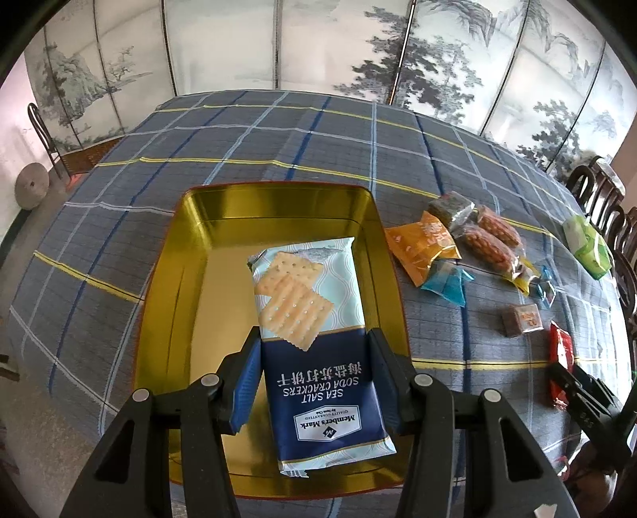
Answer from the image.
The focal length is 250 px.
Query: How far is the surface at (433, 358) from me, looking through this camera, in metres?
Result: 0.185
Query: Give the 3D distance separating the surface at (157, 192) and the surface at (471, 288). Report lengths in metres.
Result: 0.402
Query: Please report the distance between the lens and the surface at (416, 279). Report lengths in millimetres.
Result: 217
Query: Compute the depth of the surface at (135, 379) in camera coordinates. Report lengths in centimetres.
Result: 11.4
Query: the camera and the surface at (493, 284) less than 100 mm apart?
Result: No.
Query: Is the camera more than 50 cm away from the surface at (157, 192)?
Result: No.
